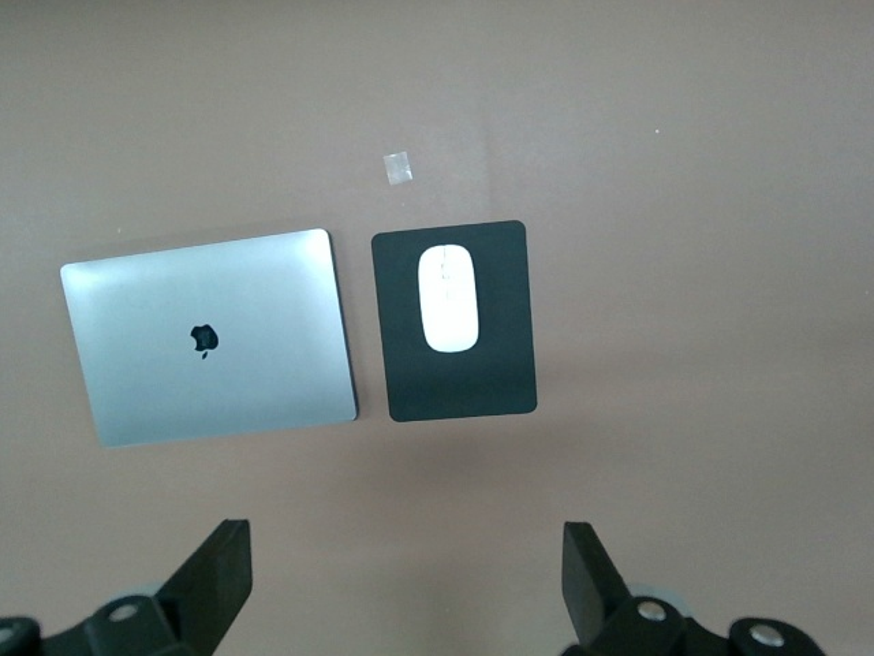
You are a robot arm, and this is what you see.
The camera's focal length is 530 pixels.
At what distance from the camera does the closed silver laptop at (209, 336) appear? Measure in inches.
I'd say 22.7 inches.

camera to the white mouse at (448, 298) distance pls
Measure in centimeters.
About 56.6 centimeters from the camera.

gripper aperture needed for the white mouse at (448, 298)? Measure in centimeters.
About 6.0 centimeters across.

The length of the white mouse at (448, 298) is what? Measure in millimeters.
115 millimeters, roughly.

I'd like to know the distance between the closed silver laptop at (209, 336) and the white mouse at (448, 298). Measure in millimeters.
roughly 264 millimeters

